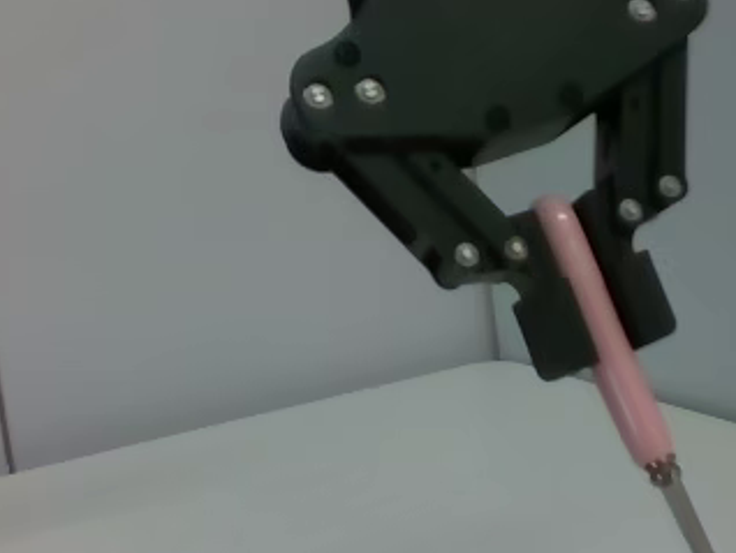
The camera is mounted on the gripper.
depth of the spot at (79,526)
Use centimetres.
It's about 73.1 centimetres away.

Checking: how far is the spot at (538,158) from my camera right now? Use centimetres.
89.6 centimetres or so.

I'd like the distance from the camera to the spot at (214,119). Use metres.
Somewhere near 0.888 metres.

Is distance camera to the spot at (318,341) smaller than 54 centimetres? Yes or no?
no

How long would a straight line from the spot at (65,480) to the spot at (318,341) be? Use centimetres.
Best guess: 19.6 centimetres.

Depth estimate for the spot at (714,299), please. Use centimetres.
77.3 centimetres, roughly.

